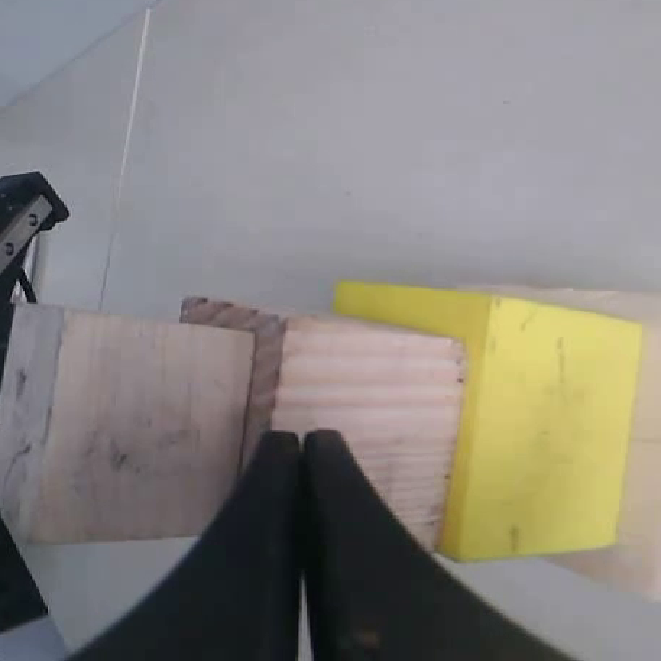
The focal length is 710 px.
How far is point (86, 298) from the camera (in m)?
0.877
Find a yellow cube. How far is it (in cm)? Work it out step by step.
Location: (550, 378)
Opposite edges: (467, 558), (490, 294)
Size in the image = sqrt((490 - 467)**2 + (558 - 294)**2) = 265 px
Actual size ~ 5.9 cm
Distance from the camera = focal length * actual size / size in the image = 710 * 5.9 / 265 = 15.8 cm
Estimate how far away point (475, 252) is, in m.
0.354
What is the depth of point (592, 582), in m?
0.279
